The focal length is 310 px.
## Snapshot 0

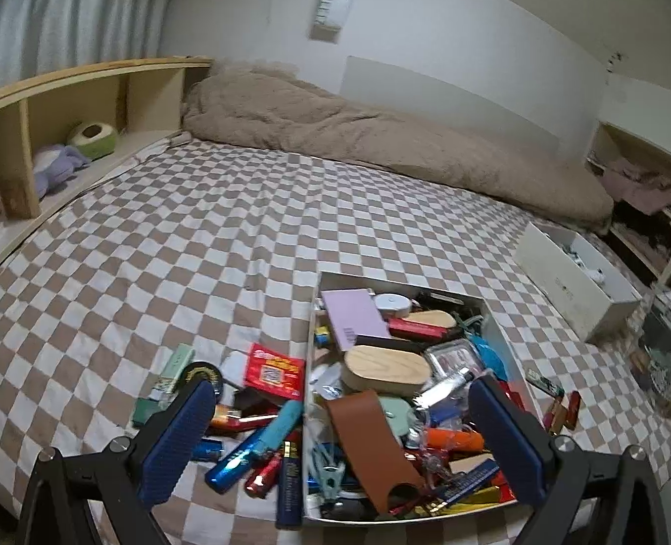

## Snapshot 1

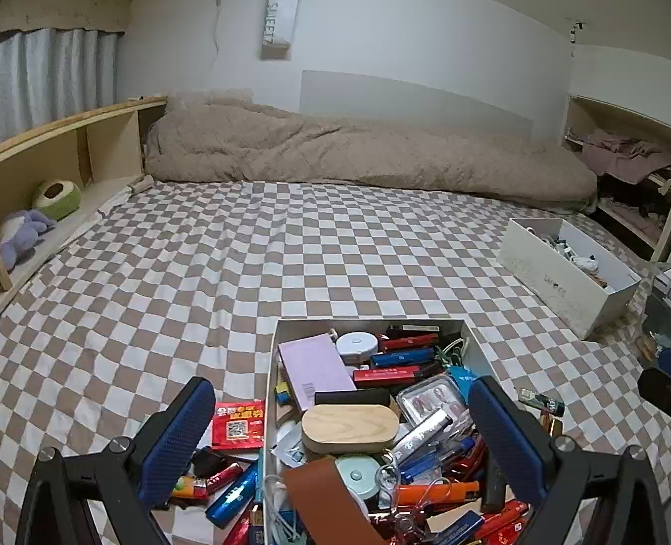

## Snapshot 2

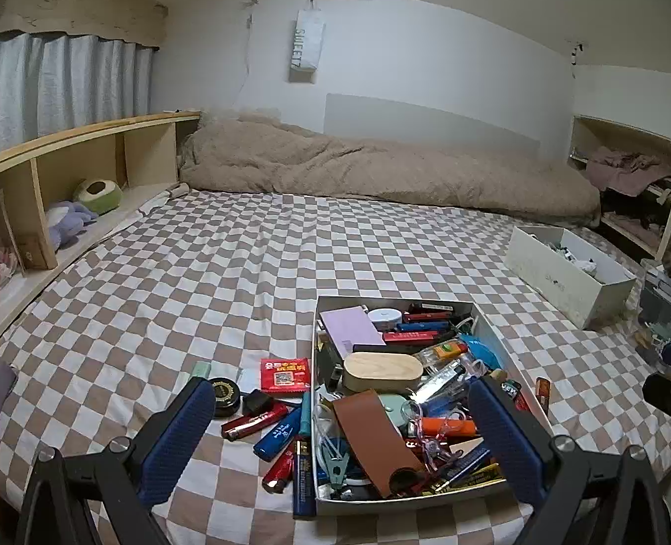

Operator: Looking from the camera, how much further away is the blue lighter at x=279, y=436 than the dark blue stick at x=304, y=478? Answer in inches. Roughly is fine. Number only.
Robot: 2
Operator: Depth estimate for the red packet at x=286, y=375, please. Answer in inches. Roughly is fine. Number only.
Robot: 14
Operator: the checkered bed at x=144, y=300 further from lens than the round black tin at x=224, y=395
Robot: Yes.
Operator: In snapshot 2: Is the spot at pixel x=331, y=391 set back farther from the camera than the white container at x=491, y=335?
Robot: No.
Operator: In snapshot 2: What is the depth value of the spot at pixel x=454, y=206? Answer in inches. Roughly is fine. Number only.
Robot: 45
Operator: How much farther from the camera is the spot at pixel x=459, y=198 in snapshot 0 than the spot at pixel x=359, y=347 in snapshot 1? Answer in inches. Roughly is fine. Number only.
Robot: 25
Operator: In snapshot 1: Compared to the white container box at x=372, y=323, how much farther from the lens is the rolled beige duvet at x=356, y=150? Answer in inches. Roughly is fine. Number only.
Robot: 25
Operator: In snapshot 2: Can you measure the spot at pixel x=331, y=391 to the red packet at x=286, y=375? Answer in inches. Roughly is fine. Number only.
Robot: 3
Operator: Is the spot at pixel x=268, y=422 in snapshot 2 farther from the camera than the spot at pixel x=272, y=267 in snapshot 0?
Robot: No.
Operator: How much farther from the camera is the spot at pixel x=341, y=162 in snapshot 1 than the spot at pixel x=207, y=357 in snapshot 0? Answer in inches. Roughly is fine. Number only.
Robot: 27
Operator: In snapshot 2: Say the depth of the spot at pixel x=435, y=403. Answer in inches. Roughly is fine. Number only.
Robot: 12
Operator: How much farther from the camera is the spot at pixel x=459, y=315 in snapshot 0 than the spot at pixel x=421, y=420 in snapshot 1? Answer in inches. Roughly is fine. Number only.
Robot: 6
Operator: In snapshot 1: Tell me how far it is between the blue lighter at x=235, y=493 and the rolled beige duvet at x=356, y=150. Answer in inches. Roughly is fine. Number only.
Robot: 41
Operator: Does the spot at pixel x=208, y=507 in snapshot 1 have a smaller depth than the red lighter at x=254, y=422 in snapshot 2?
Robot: Yes.
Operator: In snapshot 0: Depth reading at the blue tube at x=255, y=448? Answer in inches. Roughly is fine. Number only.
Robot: 9
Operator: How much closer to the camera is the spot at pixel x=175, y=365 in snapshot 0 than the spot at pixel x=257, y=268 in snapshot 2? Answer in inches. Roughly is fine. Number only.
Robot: 13
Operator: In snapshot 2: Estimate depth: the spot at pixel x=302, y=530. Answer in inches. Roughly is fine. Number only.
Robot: 8
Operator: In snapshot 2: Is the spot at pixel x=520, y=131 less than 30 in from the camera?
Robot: No.
